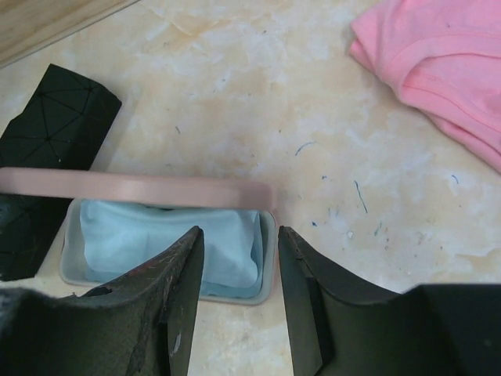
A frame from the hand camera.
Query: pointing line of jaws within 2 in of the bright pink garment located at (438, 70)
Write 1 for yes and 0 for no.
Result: 0
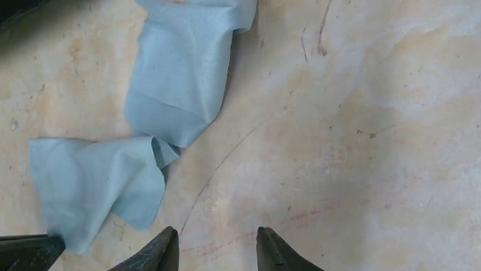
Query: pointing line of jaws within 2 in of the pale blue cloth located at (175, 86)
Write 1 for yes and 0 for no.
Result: 1
